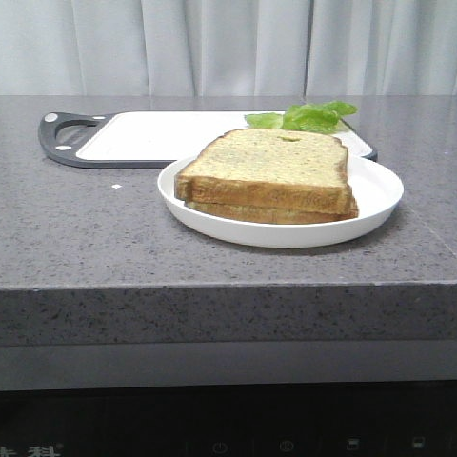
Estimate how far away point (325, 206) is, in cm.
29.1
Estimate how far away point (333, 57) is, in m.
0.83
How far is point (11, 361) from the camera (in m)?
0.30
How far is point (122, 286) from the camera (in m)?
0.26
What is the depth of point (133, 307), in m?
0.26
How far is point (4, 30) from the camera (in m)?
0.82
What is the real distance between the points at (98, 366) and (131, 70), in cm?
64.3
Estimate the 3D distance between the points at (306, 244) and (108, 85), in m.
0.67
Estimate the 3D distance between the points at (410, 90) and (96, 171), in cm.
64.5
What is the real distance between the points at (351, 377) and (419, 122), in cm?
72.3
